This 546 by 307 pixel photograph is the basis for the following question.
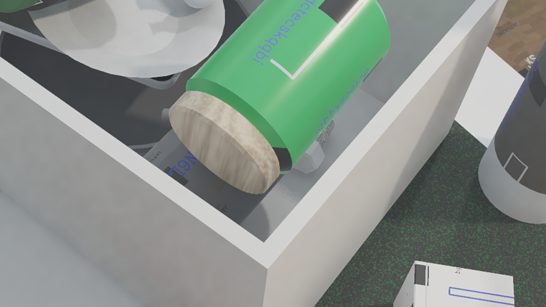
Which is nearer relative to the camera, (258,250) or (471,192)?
(258,250)

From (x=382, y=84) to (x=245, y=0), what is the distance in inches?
5.54

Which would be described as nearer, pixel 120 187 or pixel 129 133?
pixel 120 187

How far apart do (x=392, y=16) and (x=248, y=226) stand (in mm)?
186

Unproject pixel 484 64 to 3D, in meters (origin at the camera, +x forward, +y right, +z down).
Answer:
(0.629, 0.187, -0.078)

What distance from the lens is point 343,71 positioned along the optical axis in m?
0.387

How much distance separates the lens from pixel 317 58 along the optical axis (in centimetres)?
37.6

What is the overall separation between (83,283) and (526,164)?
0.315m

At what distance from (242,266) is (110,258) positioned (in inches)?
6.33

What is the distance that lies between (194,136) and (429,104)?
0.478 ft

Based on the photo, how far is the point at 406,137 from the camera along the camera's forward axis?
0.427m

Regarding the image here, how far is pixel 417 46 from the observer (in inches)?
20.68

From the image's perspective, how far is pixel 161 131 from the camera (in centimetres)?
55.2

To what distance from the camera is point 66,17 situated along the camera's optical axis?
1.692 ft

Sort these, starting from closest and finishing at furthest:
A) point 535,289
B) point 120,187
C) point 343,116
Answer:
1. point 120,187
2. point 535,289
3. point 343,116

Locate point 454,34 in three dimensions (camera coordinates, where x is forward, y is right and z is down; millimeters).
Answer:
(406, 103, -68)

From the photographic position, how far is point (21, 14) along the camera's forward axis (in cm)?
53.4

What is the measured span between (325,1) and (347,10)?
1.3 cm

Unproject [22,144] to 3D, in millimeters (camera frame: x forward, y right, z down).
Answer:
(417, -146, -6)

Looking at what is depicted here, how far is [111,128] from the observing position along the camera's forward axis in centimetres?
55.2

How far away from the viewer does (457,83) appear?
478 millimetres

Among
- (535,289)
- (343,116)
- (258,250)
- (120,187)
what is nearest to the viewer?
(258,250)

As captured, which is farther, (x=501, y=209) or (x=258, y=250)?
(x=501, y=209)
